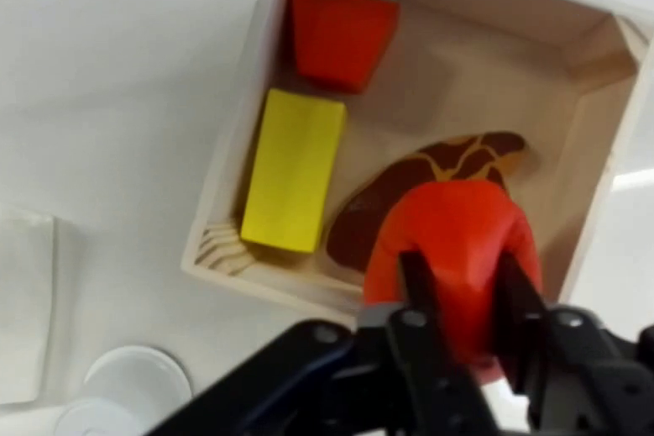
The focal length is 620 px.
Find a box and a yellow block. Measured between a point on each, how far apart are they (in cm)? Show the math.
Box: pixel (518, 55), depth ≈ 25.8 cm
Yellow block: pixel (301, 124), depth ≈ 23.1 cm
Gap across the image ≈ 9.5 cm
Depth gap = 25.8 − 23.1 = 2.7 cm
Straight-line distance = √(gap across the image² + depth gap²) = √(9.5² + 2.7²) = 9.9 cm
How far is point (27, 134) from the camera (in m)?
0.276
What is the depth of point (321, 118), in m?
0.231
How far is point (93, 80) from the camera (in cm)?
27.3
